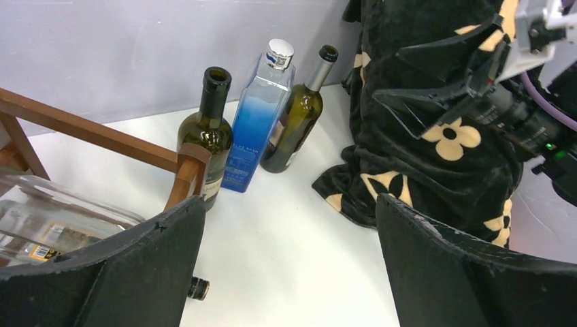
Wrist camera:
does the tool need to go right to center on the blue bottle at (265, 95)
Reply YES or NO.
NO
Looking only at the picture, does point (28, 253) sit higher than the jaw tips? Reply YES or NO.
NO
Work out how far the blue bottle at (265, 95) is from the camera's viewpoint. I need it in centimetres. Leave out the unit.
38.6
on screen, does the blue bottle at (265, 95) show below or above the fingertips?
above
